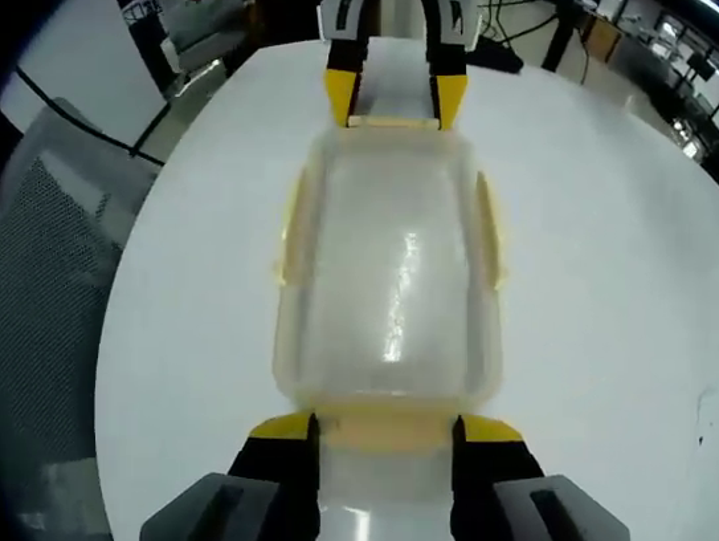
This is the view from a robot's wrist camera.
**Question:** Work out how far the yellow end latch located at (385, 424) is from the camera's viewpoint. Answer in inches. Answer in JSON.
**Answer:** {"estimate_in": 4.4}

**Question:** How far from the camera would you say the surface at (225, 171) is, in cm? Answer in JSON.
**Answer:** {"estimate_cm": 20.5}

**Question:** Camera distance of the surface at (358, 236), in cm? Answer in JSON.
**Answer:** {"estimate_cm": 15.2}

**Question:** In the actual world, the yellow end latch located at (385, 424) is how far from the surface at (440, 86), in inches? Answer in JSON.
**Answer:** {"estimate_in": 7.6}

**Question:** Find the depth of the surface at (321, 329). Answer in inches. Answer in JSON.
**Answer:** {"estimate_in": 5.3}

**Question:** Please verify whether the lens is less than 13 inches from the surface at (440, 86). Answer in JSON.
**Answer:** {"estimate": true}

